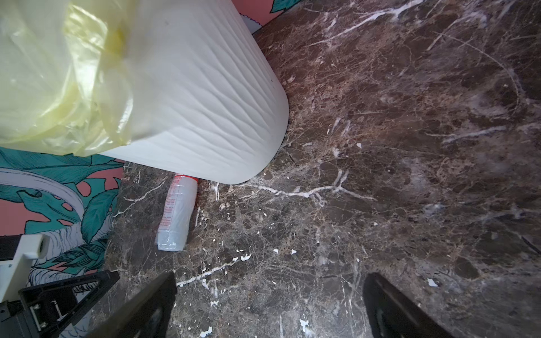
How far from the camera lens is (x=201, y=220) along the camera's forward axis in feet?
1.27

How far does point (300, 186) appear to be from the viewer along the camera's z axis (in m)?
0.29

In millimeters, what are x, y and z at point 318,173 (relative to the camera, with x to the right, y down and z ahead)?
(75, -1, 279)

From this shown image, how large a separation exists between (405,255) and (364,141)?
133 mm

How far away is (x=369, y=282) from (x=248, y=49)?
243mm

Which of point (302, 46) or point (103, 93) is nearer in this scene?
point (103, 93)

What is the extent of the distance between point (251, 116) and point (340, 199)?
0.513ft

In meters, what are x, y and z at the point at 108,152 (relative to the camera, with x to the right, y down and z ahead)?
(-0.156, -0.019, 0.186)

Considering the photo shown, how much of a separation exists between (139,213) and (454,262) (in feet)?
2.09

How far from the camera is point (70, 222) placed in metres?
0.56

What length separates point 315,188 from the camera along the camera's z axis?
0.28m

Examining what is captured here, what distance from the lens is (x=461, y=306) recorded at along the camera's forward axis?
0.569ft

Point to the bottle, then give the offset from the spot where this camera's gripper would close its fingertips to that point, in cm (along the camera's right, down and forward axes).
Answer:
(177, 216), offset (-16.7, 2.2, 25.3)

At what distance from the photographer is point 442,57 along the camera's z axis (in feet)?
0.76

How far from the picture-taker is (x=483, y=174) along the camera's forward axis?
18.8cm

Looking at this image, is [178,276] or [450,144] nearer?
[450,144]

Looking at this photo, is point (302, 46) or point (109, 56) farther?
point (302, 46)

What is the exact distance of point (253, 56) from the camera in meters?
0.24

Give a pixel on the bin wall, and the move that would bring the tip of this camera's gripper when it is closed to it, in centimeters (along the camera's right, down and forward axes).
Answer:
(205, 102), offset (-6.4, -11.8, 9.7)
